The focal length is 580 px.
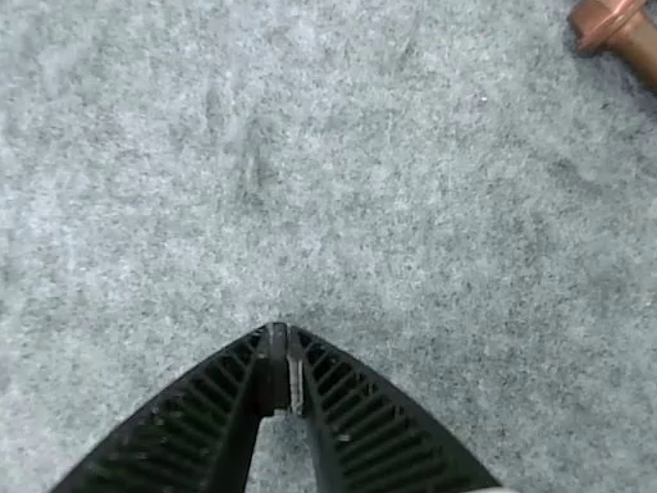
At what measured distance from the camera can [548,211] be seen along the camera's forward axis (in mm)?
143

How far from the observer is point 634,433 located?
13.9cm

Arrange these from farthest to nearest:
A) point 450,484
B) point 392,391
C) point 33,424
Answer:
point 33,424, point 392,391, point 450,484

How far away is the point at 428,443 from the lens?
9.1 centimetres

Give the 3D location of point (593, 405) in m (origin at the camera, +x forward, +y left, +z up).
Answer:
(0.139, -0.062, -0.037)

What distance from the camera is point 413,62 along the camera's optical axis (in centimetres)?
14.5

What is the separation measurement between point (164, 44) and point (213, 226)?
4.7 centimetres

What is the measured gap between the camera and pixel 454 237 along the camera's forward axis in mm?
142

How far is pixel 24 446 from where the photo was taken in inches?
5.31

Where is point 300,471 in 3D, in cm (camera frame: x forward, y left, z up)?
(13.8, 0.7, -5.3)

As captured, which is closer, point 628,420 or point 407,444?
point 407,444

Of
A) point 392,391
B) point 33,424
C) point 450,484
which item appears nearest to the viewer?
point 450,484

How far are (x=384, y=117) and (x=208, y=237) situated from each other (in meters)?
0.053

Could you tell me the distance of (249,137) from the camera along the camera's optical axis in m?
0.142

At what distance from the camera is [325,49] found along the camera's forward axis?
0.145m

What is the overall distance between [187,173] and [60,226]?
0.108 feet

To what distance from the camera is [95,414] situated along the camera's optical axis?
0.447 feet

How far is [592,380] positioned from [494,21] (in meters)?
0.090

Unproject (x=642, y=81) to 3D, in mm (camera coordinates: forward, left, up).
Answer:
(147, -77, 41)

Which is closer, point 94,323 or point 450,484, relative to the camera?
point 450,484

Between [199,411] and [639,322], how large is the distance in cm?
10.5

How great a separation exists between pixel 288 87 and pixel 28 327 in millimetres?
85
